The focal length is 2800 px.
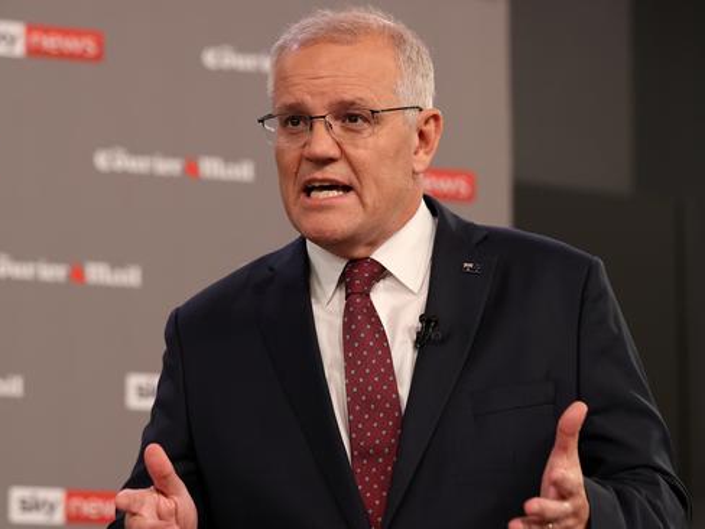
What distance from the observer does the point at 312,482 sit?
176 inches

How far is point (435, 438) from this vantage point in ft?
14.4

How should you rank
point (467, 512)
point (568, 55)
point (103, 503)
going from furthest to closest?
1. point (568, 55)
2. point (103, 503)
3. point (467, 512)

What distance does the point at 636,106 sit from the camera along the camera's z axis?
1055 centimetres

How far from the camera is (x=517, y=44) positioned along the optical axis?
34.2 feet

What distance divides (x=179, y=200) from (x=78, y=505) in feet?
3.69

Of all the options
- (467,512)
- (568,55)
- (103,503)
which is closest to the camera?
(467,512)

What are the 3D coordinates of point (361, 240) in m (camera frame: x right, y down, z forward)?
(0.02, -0.04, 4.88)

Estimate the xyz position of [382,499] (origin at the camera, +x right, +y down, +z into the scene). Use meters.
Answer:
(0.05, 0.37, 4.41)

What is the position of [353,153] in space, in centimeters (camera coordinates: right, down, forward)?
(0, -19, 478)

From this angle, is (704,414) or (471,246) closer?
(471,246)

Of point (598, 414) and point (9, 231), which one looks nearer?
point (598, 414)

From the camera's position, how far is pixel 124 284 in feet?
30.0

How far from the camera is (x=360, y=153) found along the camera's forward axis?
15.7ft

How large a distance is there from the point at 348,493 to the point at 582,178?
20.0 feet

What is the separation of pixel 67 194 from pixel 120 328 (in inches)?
18.8

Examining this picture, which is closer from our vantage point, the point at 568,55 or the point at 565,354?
the point at 565,354

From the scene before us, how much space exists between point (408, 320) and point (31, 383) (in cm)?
434

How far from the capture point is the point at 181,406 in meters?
4.88

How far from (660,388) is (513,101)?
1184 millimetres

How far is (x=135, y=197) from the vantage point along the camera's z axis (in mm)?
9247

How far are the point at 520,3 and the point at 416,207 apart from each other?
5.53 m

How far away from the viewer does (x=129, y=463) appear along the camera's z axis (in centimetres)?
905
